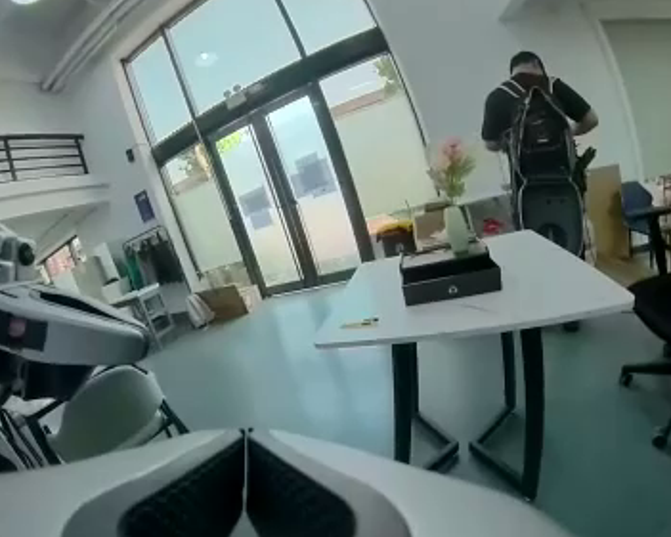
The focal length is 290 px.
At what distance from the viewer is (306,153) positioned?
354.7 centimetres

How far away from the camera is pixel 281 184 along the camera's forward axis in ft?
12.090

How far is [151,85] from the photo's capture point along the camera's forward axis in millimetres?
3449

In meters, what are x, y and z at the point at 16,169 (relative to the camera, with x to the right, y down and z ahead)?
(-4.349, -1.581, 2.364)

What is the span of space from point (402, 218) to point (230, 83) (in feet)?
9.390

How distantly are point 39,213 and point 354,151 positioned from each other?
4.462 metres

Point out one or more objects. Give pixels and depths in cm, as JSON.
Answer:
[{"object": "box", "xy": [454, 278], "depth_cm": 71.3}]

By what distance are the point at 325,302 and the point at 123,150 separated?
383.3 centimetres

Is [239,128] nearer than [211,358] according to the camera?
No

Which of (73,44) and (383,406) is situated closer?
(383,406)

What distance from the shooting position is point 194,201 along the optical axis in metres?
3.886

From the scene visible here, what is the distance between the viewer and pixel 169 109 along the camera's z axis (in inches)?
139.27

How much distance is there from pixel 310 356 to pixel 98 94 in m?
5.159

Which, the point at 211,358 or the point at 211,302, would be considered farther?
the point at 211,302

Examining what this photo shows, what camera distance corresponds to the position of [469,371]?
5.153 feet

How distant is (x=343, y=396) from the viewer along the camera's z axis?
1634 mm

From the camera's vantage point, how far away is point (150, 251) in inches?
145.48

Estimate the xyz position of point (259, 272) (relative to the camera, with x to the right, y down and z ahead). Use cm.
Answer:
(-109.3, 4.8, 405.1)
